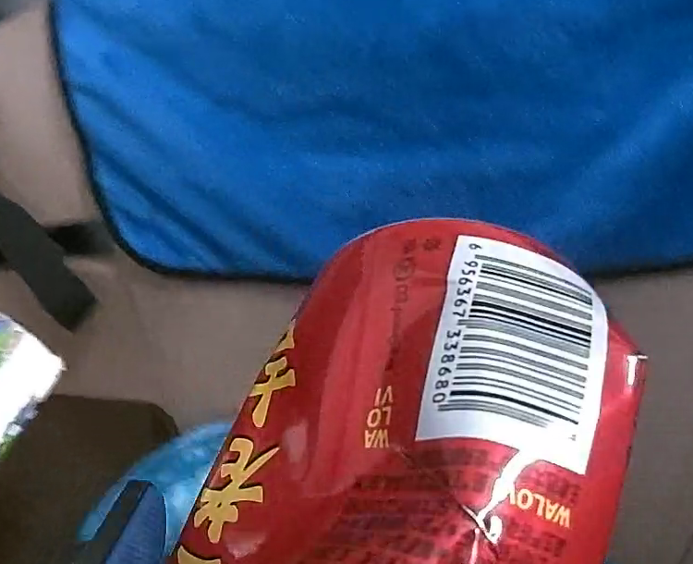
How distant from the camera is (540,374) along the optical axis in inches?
2.93

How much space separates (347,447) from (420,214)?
177mm

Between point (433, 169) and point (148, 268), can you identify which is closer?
point (433, 169)

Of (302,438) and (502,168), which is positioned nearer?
(302,438)

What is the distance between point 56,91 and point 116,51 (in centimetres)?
5.4

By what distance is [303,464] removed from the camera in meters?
0.079

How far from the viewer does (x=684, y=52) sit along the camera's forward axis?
18.6cm

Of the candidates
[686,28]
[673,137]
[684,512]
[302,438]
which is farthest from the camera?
[684,512]

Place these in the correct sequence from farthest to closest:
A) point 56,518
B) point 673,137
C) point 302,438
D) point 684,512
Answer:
1. point 684,512
2. point 56,518
3. point 673,137
4. point 302,438

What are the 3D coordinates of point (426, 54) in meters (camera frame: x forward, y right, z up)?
(0.211, 0.032, 0.090)

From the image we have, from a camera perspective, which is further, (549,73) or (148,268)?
(148,268)

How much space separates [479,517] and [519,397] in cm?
1.7

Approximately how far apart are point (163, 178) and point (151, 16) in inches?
3.08

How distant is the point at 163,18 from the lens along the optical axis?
0.226 m

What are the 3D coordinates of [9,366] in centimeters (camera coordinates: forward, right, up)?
(15.8, -10.8, -2.5)

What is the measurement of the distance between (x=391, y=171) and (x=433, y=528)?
0.621ft

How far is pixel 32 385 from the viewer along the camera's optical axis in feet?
0.527

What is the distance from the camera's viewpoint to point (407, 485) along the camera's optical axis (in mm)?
69

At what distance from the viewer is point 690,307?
24.4 cm

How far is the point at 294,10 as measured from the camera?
213 millimetres

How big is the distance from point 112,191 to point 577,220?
222 mm

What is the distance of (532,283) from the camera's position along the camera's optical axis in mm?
84

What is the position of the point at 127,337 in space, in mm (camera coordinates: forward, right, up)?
(333, -135, -33)
